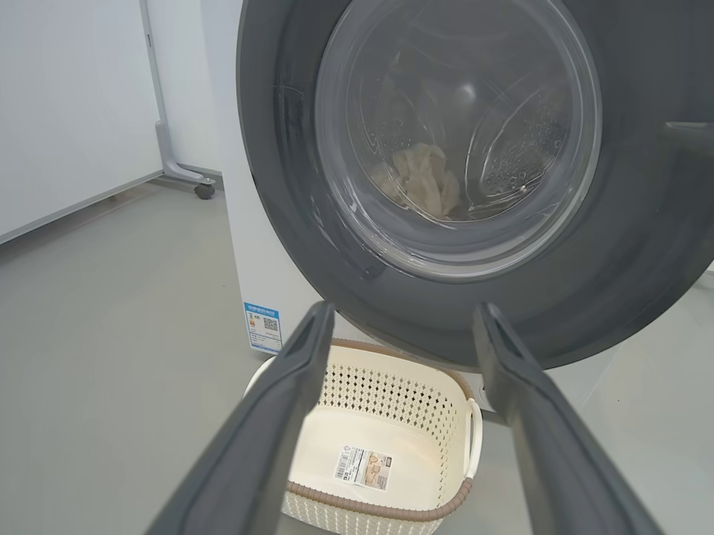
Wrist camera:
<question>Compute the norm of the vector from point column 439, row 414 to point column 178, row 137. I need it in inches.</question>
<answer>50.4 inches</answer>
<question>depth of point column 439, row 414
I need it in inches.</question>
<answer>21.7 inches</answer>
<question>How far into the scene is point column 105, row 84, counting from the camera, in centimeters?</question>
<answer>105.0 centimeters</answer>
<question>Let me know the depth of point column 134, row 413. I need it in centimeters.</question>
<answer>62.4 centimeters</answer>
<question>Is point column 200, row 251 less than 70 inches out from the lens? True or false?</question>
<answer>true</answer>
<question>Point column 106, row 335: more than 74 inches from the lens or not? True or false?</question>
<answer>false</answer>
